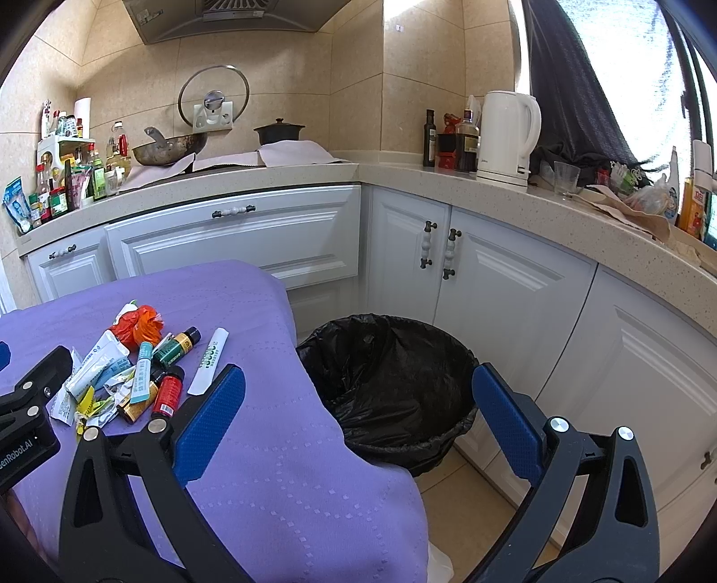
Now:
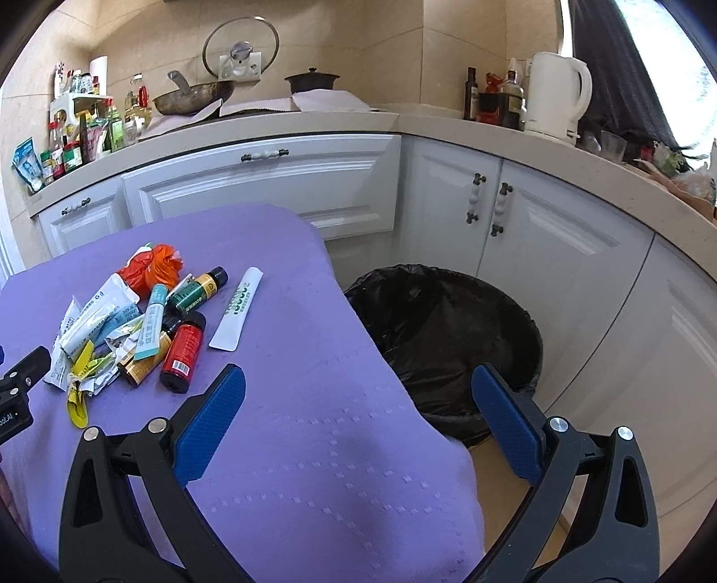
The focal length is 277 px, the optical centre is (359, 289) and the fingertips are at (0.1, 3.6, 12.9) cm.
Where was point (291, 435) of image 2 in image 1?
[249, 459]
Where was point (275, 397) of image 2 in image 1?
[238, 431]
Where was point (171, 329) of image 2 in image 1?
[157, 379]
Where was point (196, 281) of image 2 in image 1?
[175, 339]
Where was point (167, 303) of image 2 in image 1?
[153, 357]
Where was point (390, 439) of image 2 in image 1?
[320, 462]
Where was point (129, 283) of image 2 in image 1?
[120, 339]
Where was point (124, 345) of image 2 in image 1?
[120, 391]
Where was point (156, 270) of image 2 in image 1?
[142, 329]
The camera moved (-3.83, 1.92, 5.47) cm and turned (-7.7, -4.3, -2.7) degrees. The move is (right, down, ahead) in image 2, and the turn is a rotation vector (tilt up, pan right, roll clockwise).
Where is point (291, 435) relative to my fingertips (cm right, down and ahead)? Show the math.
In image 1: (249, 459)
Lens distortion: too large to triangulate
Depth by eye ≈ 14.2 cm
Right of the camera ≈ -4.0 cm
Down from the camera ≈ 8.5 cm
From the fingertips = (right, down, depth) − fingertips = (-4.0, 8.5, 14.2) − (0.1, 3.6, 12.9) = (-4.1, 4.9, 1.3) cm
Would the fingertips close on that exact spot? no
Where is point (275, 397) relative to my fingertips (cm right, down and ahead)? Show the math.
In image 1: (238, 431)
Lens distortion: too large to triangulate
Depth by eye ≈ 16.3 cm
Right of the camera ≈ -5.4 cm
Down from the camera ≈ 6.9 cm
From the fingertips = (right, down, depth) − fingertips = (-5.4, 6.9, 16.3) − (0.1, 3.6, 12.9) = (-5.5, 3.3, 3.4) cm
Would the fingertips close on that exact spot? no
